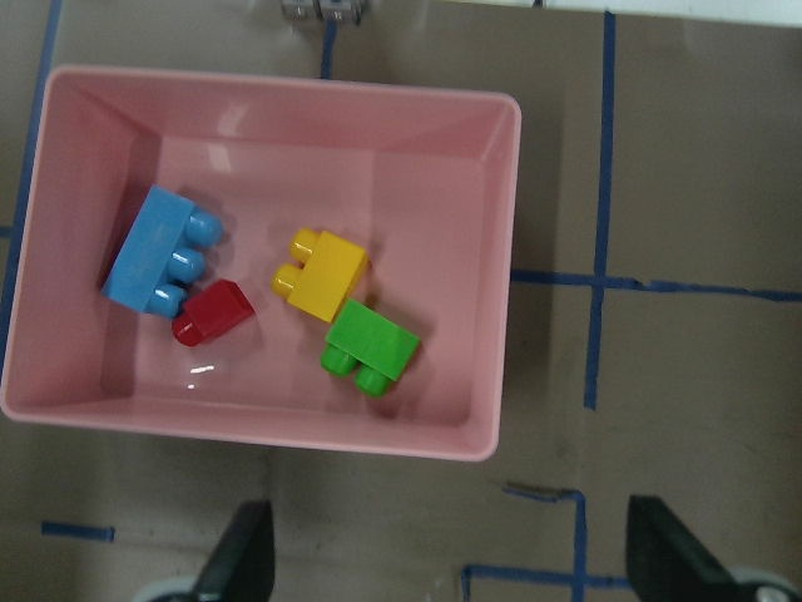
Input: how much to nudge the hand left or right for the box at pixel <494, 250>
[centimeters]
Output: Right 5.0 centimeters
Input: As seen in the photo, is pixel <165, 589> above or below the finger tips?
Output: Below
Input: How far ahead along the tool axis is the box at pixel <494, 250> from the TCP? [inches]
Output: 10.3 inches
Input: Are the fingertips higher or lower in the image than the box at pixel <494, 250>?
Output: Lower
